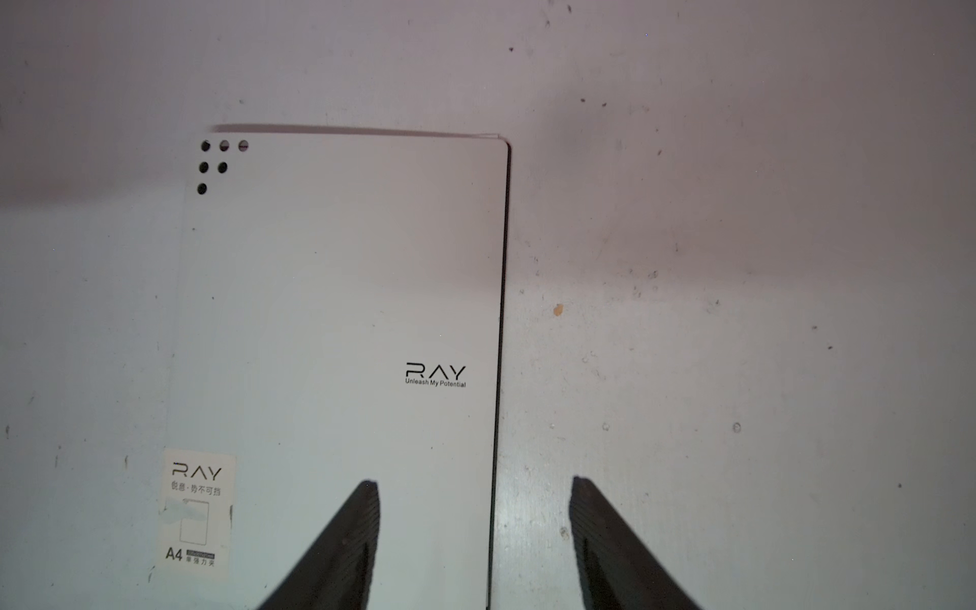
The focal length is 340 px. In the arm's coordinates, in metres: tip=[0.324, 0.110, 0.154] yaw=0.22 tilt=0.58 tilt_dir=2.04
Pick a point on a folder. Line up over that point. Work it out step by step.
Folder: at (344, 296)
Going straight down, the gripper lands at: (500, 402)
Error right in the picture: about -0.115 m
Error up in the picture: about 0.070 m
Picture right, in the arm's axes = (cos(yaw), sin(yaw)) = (cos(0.22), sin(0.22)) = (0.976, 0.218)
Picture up, in the arm's axes = (-sin(yaw), cos(yaw)) = (-0.218, 0.976)
Move = error right * picture right + error up * picture up = -0.115 * (0.976, 0.218) + 0.070 * (-0.218, 0.976) = (-0.128, 0.043) m
Goal = tip + move = (0.324, 0.110) + (-0.128, 0.043) = (0.196, 0.153) m
Distance to move = sqrt((-0.128)^2 + 0.043^2) = 0.135 m
Already lined up (within 0.02 m)? 0.135 >= 0.02, so no
